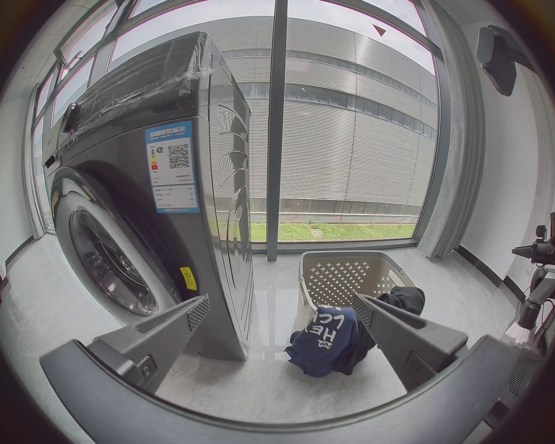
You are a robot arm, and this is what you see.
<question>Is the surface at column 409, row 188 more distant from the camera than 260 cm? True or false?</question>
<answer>false</answer>
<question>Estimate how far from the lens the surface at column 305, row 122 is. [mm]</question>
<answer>About 816 mm.</answer>
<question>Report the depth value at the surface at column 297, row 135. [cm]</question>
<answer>Roughly 84.8 cm from the viewpoint.</answer>
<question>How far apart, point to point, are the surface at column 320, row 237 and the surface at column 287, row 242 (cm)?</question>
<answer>It comes to 27.1 cm.</answer>
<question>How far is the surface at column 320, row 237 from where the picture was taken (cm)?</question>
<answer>The surface at column 320, row 237 sits about 117.3 cm away.</answer>
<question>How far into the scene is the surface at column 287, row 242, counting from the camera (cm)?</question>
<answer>Looks like 116.8 cm.</answer>
